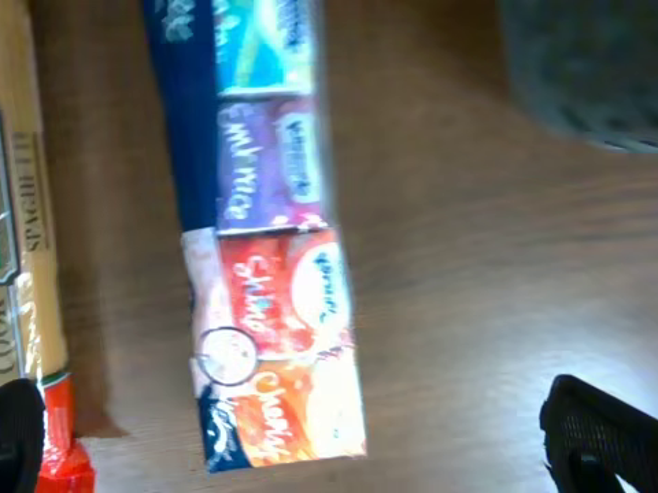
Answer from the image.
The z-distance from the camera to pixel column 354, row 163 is 240 millimeters.
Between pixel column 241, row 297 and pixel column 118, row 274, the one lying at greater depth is pixel column 118, row 274.
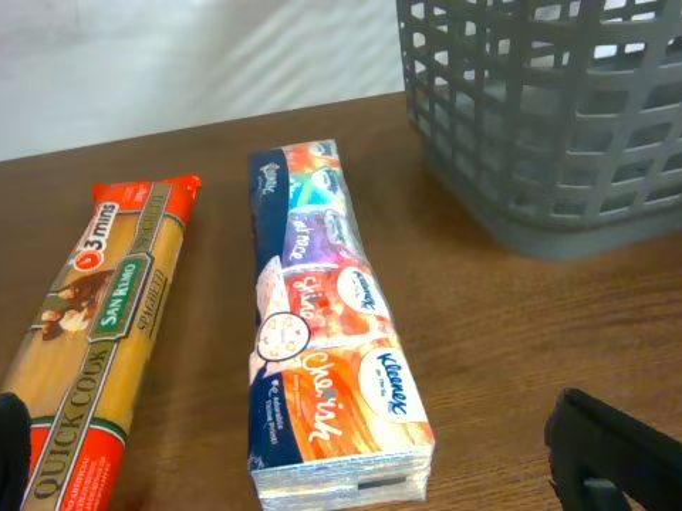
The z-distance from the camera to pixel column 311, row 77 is 559 millimeters.
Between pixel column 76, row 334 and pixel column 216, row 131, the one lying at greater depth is pixel column 216, row 131.
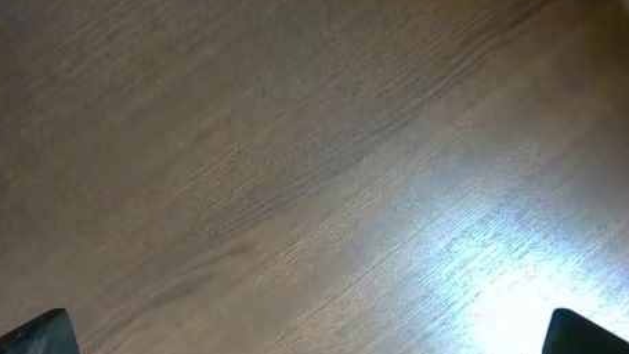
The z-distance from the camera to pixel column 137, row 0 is 324 millimeters.
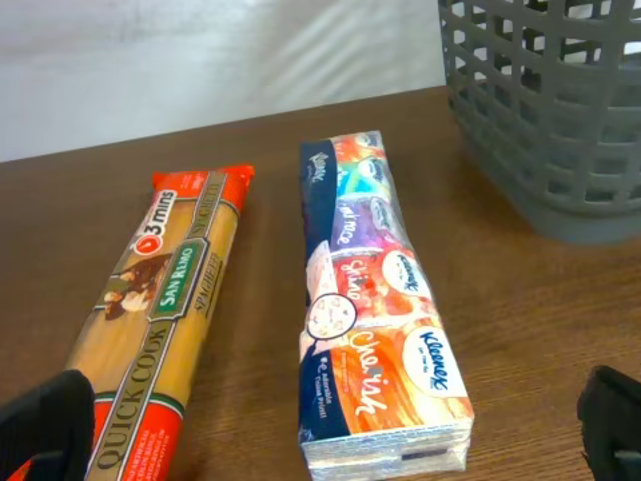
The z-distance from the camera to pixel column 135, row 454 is 208 millimeters.
